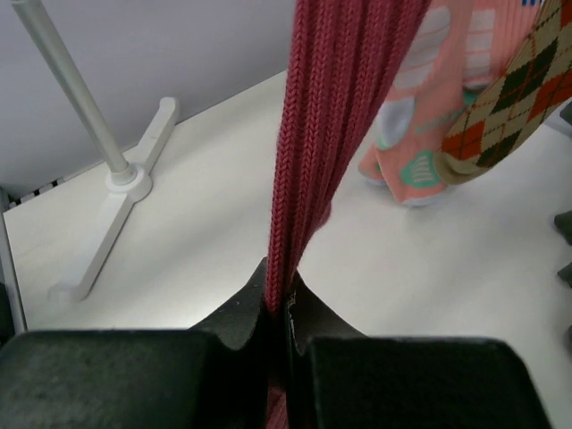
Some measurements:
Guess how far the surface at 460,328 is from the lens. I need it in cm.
approximately 34.1 centimetres
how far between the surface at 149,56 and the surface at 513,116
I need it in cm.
approximately 52.6 centimetres
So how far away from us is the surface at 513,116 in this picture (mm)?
approximately 288 millimetres
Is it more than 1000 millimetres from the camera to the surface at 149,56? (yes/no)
no
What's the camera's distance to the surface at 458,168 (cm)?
approximately 32.0 centimetres
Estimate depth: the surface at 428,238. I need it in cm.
approximately 40.4 centimetres
